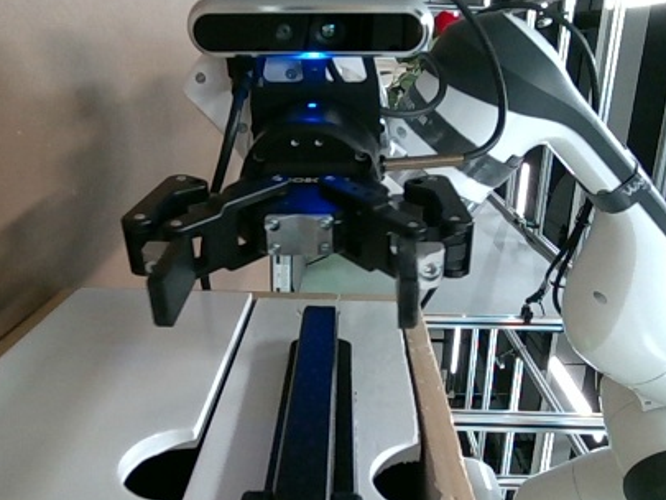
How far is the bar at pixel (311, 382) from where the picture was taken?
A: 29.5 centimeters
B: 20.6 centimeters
B
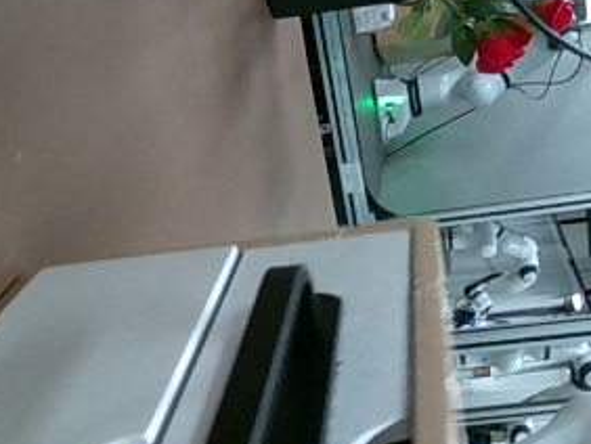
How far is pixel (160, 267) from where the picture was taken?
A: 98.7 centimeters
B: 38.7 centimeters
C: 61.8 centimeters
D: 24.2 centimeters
B
